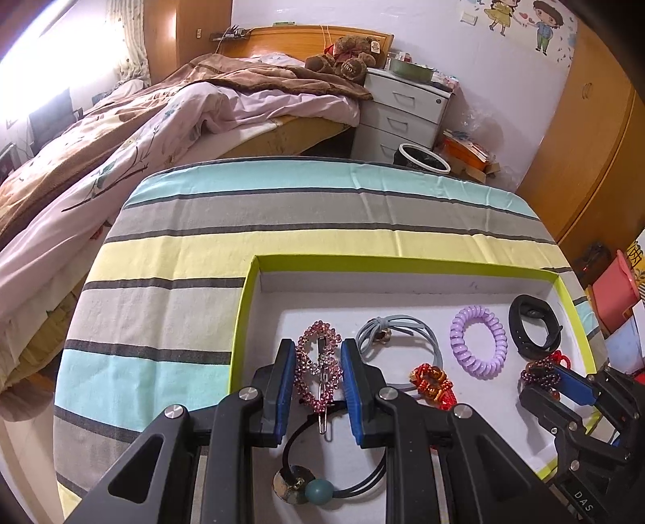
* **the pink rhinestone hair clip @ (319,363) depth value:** 12.6 cm
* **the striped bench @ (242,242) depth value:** 17.8 cm
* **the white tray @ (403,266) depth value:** 14.5 cm
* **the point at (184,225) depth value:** 18.1 cm
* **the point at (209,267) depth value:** 16.1 cm
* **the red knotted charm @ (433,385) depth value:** 11.7 cm
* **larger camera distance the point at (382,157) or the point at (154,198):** the point at (382,157)
